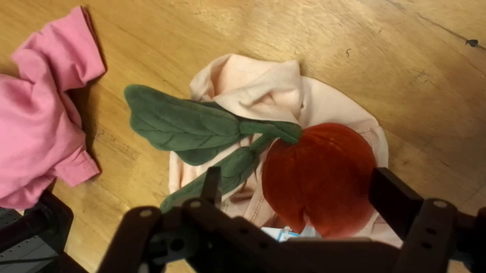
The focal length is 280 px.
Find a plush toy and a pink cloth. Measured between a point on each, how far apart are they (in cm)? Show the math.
Plush toy: at (316, 175), depth ≈ 16.4 cm
Pink cloth: at (56, 58), depth ≈ 28.3 cm
Gap across the image ≈ 25.6 cm
Depth gap = 28.3 - 16.4 = 11.9 cm
Straight-line distance = sqrt(gap across the image^2 + depth gap^2) = sqrt(25.6^2 + 11.9^2) = 28.2 cm
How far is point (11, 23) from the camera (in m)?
0.33
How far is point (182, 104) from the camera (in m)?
0.18
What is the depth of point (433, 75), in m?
0.20
